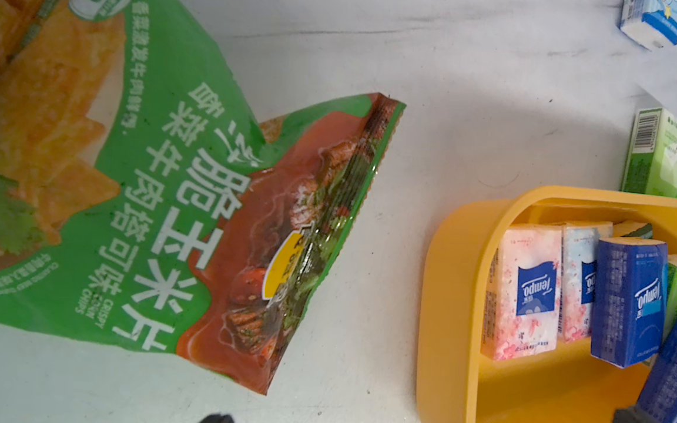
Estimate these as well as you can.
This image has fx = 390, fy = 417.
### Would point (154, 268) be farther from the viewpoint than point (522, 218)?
no

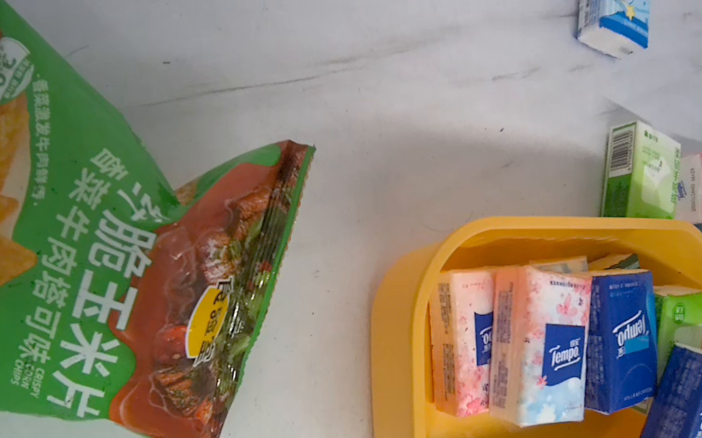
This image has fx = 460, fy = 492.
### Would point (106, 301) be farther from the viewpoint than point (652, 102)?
no

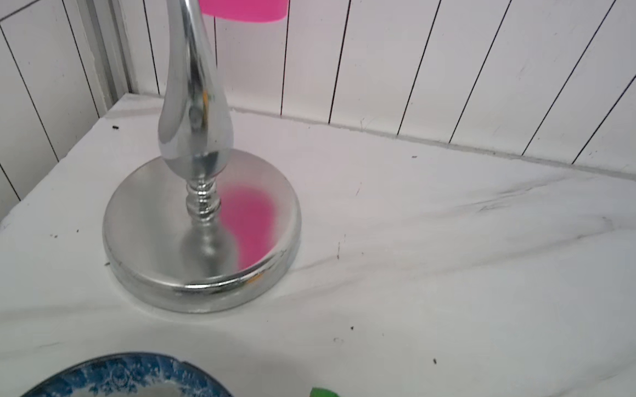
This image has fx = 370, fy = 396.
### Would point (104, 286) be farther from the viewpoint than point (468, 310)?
no

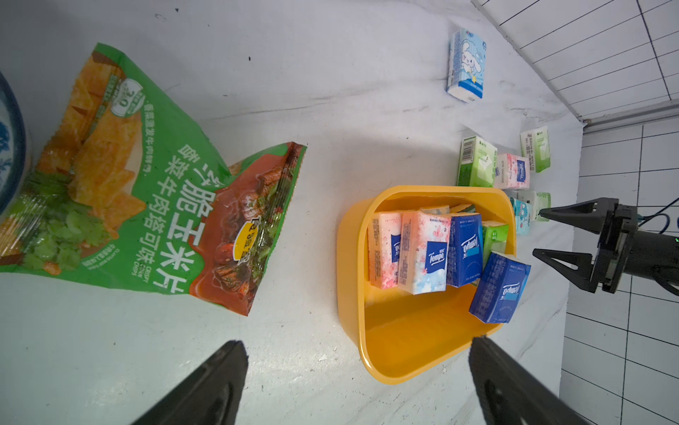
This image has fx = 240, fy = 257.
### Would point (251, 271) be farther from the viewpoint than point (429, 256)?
no

